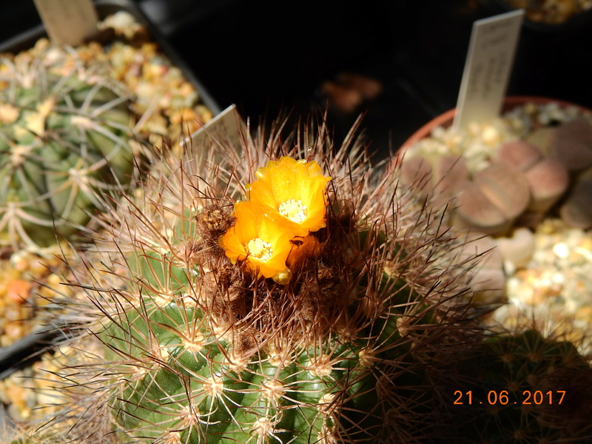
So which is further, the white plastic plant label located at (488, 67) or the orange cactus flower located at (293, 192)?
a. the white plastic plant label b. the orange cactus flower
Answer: a
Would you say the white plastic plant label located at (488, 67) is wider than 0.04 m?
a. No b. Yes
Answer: a
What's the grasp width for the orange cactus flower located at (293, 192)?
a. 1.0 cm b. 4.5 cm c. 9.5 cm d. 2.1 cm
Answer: d
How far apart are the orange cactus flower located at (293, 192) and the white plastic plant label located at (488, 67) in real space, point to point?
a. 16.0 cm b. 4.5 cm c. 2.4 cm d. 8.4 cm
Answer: a
